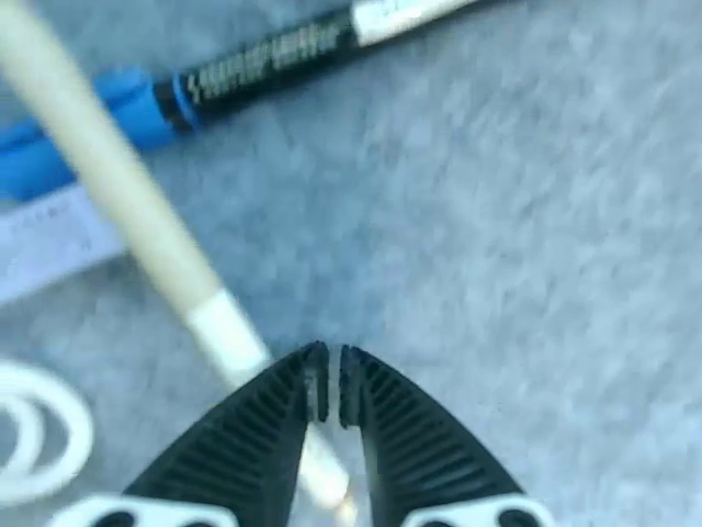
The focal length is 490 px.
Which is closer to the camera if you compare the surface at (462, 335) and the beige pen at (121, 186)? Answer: Of the surface at (462, 335) and the beige pen at (121, 186), the camera is closer to the beige pen at (121, 186).
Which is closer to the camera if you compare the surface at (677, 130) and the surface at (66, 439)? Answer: Of the surface at (677, 130) and the surface at (66, 439), the camera is closer to the surface at (677, 130).
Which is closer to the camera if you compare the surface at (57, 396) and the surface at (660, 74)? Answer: Of the surface at (57, 396) and the surface at (660, 74), the camera is closer to the surface at (660, 74).
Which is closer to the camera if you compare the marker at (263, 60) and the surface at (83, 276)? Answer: Of the marker at (263, 60) and the surface at (83, 276), the camera is closer to the marker at (263, 60).
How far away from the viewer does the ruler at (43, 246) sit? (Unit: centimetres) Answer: The ruler at (43, 246) has a depth from the camera of 9.7 cm.
